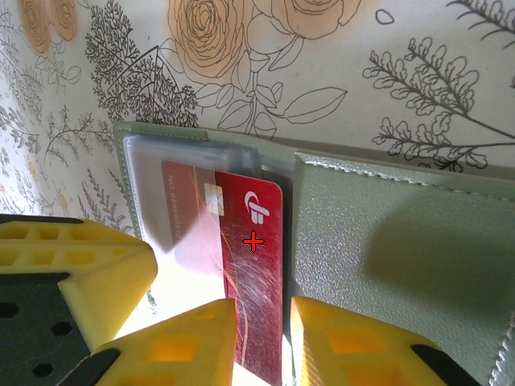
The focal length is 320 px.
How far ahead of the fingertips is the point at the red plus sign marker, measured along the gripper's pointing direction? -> approx. 1.8 centimetres
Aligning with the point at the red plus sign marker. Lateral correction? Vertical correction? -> left: 0.3 centimetres / up: 1.3 centimetres
